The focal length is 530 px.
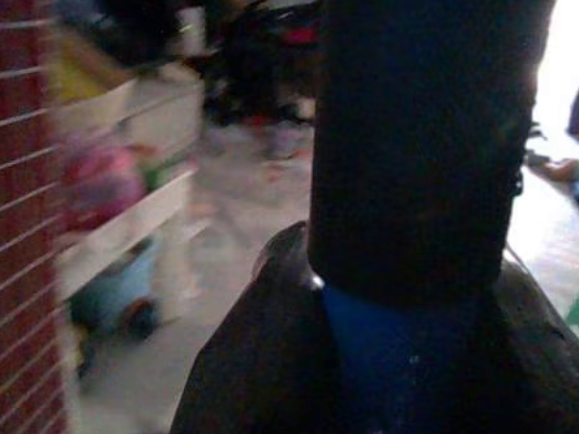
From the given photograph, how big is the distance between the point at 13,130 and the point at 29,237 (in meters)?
0.147

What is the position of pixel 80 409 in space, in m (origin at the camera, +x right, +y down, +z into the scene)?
(-0.418, 0.387, 1.099)

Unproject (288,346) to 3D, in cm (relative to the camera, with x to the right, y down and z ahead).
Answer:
(0.0, 1.5, 6.1)

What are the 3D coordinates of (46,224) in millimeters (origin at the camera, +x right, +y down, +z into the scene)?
(-319, 10, 725)

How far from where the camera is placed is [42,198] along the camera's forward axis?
0.705 m

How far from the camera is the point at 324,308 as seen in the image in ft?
0.219

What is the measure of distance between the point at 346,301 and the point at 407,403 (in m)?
0.016

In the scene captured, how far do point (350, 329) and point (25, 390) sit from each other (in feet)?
2.756

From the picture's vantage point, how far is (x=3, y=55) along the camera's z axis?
1.900 feet

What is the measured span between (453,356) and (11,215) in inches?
26.88

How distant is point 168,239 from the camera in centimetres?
128.1

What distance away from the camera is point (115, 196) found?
0.979 metres

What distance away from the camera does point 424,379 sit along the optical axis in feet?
0.217

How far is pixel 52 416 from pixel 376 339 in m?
0.943

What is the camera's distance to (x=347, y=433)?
0.232ft

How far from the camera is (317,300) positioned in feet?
0.219

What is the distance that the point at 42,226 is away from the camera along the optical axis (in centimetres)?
72.0
